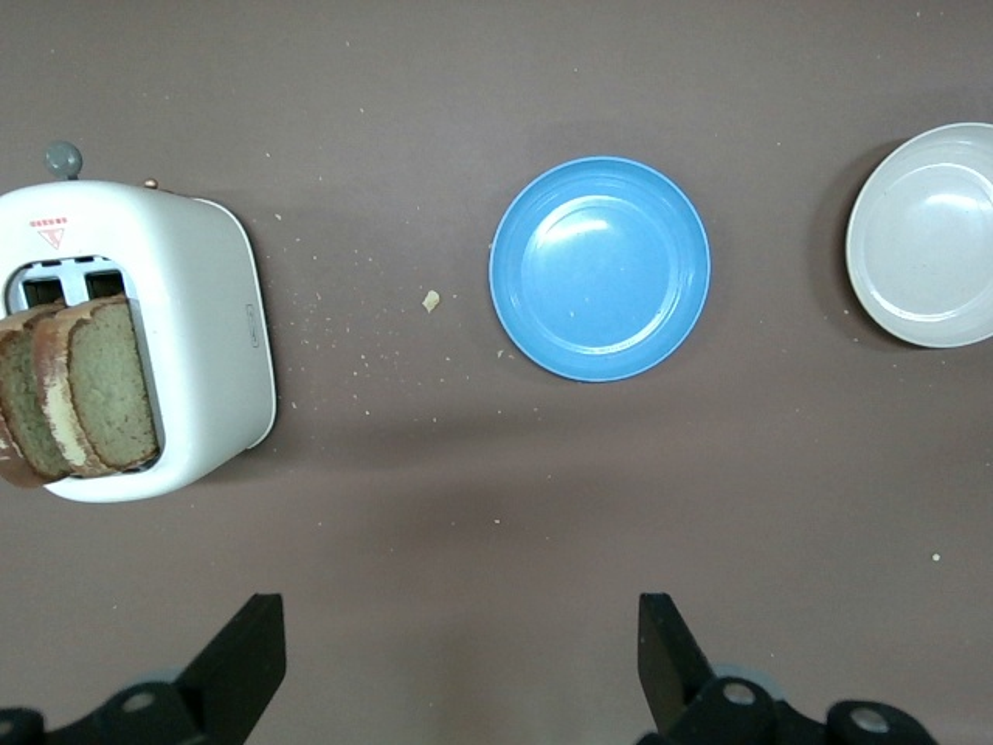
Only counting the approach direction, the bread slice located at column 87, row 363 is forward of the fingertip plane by 7.8 inches.
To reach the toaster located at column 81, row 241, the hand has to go left.
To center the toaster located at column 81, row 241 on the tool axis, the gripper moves 10.5 inches to the left and 5.2 inches up.
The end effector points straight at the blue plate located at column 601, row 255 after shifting 3.9 inches to the right and 5.5 inches up.
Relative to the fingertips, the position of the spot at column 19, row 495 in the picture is higher.
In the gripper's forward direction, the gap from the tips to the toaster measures 9.5 inches.
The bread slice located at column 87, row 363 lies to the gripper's left.
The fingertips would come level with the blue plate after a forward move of 15.8 inches.
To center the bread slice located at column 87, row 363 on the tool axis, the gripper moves 9.4 inches to the left and 2.1 inches up.
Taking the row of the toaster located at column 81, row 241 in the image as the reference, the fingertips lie below it.
